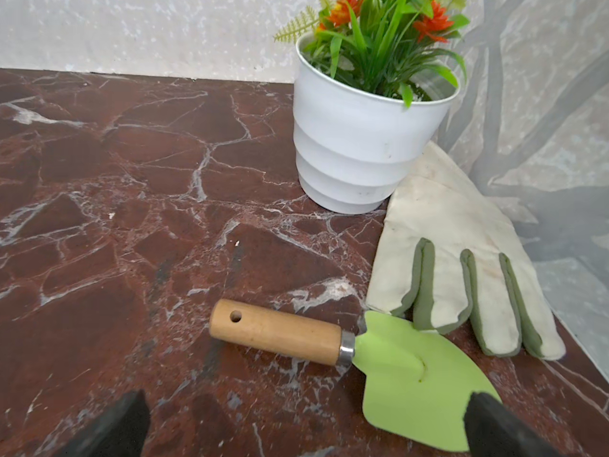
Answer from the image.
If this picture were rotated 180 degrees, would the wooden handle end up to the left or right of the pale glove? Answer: right
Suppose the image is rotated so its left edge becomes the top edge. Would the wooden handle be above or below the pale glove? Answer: above
